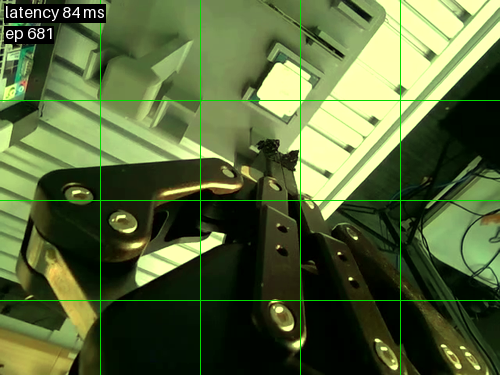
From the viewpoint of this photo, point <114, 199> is 3 inches away.
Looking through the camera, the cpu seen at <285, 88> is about 12 inches away.
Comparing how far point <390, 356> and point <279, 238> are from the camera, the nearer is point <390, 356>.
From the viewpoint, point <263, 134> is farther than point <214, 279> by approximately 11 inches.
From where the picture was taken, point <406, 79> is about 12 inches away.
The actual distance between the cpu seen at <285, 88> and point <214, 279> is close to 10 inches.
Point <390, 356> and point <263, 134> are 11 inches apart.
